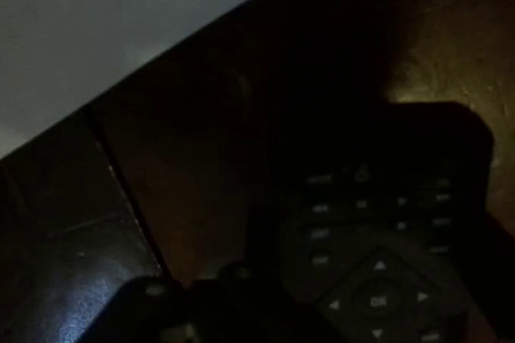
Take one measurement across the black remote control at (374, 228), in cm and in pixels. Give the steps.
True size ≈ 6.0 cm
Edge pixels: (257, 210), (466, 242)
Size in pixels = sqrt((466 - 257)^2 + (242 - 210)^2) = 211 px
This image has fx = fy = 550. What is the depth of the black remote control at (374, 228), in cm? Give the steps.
Distance from the camera = focal length * true size / size in pixels = 550 * 6.0 / 211 = 15.6 cm
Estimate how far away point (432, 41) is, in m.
0.17
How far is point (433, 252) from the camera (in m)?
0.16
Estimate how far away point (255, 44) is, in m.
0.16
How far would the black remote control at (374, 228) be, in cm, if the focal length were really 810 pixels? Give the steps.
Distance from the camera = focal length * true size / size in pixels = 810 * 6.0 / 211 = 23.0 cm
